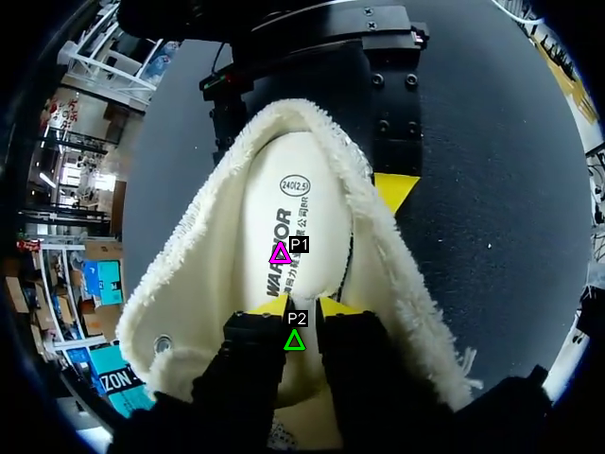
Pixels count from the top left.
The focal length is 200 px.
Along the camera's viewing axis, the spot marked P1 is ten centimetres out.
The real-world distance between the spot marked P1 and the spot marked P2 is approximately five centimetres.
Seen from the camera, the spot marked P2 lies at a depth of ten centimetres.
